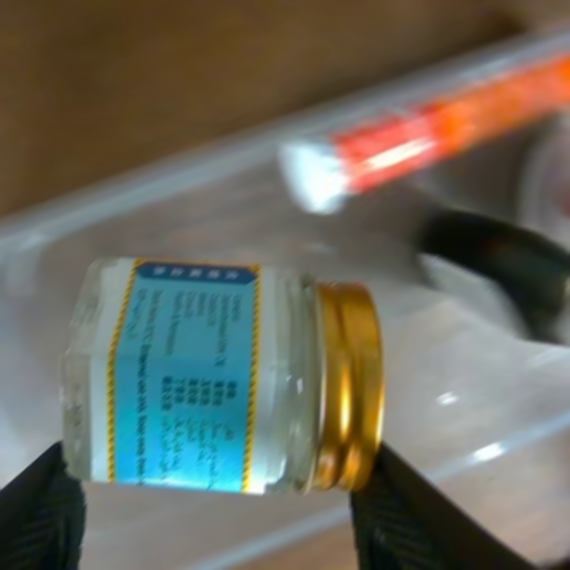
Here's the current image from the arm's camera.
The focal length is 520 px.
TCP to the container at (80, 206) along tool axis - 0.154 meters
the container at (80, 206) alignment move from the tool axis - 0.065 meters left and 0.002 meters up
